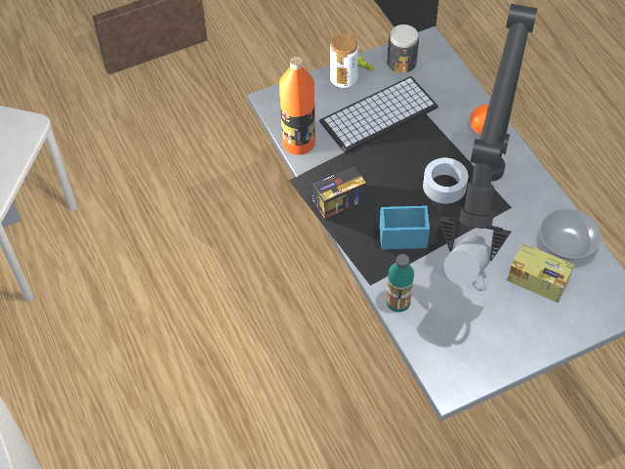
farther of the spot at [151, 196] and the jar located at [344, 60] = The spot at [151, 196]
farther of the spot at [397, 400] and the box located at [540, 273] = The spot at [397, 400]
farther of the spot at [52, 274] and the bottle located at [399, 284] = The spot at [52, 274]
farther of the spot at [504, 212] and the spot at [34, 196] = The spot at [34, 196]
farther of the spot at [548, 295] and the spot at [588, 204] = The spot at [588, 204]
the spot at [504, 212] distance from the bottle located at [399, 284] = 0.4 metres
